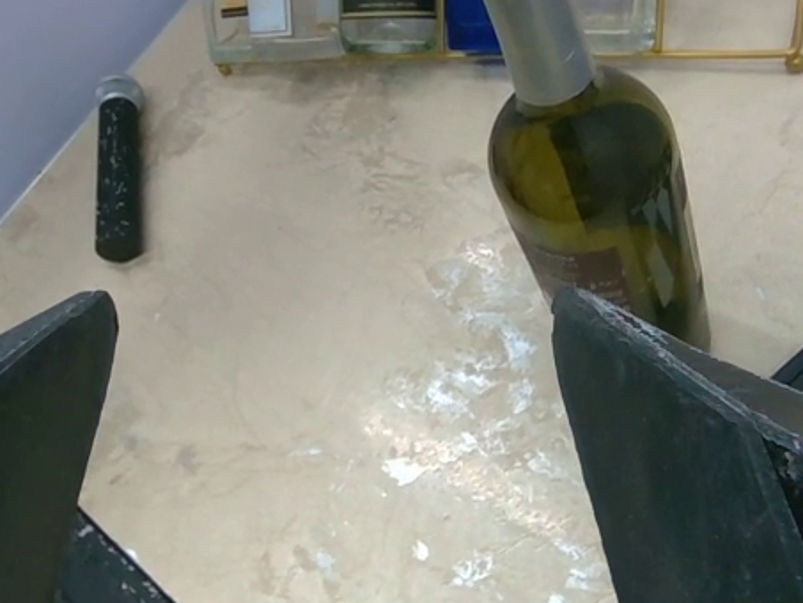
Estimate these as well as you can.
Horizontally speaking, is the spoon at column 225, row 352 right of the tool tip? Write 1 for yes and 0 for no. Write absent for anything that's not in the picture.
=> absent
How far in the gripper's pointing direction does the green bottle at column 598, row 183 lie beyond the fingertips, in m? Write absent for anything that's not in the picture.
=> 0.12 metres
